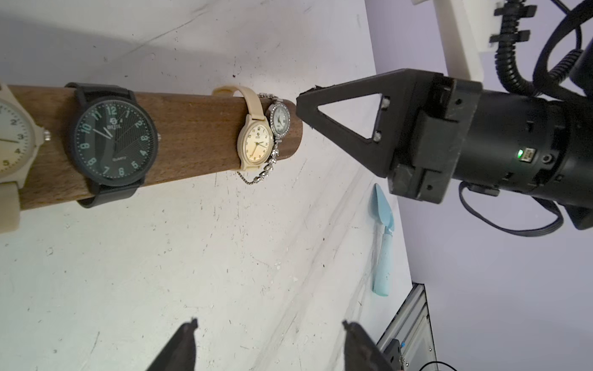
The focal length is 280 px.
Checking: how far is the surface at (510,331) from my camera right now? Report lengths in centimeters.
Estimated at 66.8 centimeters.

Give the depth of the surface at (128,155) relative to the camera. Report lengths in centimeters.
13.3 centimeters or so.

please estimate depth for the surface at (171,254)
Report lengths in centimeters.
Looks like 23.9 centimeters.

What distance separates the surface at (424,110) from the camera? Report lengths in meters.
Estimated at 0.180 meters.

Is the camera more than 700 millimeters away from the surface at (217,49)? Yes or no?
no

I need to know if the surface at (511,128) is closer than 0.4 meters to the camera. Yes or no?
yes

